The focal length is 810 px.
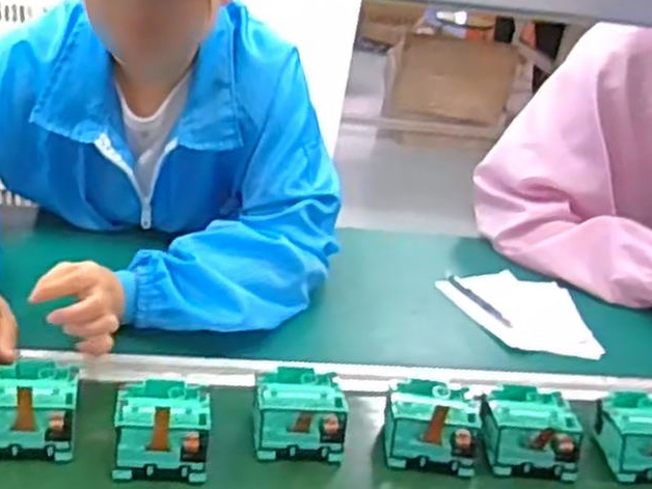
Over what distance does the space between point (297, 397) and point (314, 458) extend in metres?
0.051

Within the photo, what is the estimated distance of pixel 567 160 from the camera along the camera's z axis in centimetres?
103.6

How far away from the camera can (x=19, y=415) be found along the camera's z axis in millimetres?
608

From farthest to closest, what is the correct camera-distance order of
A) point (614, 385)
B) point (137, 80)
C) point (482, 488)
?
point (137, 80), point (614, 385), point (482, 488)

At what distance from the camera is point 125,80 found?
2.902 feet

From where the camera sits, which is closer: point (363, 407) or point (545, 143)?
point (363, 407)

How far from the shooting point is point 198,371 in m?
0.725

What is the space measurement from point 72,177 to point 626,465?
61.9cm

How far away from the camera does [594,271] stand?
0.972 metres

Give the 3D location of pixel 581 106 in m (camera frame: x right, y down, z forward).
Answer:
(0.309, -0.169, 1.024)

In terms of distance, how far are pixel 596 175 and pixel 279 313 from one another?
46.0 centimetres

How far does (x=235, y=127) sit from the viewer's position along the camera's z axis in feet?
2.723

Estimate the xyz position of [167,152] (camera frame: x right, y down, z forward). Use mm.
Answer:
(-169, -99, 852)

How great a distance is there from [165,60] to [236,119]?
121 mm

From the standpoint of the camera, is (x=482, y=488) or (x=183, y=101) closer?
(x=482, y=488)

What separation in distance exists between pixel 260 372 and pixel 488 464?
206mm

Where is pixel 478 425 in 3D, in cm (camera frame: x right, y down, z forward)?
(12.5, 15.1, 69.6)

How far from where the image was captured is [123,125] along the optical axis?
0.860 meters

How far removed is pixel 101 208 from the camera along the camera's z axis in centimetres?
91.0

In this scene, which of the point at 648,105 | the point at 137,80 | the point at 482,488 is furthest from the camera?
the point at 648,105

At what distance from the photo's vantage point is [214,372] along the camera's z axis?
2.370ft

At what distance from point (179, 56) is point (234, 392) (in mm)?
389

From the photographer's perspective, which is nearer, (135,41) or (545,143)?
(135,41)
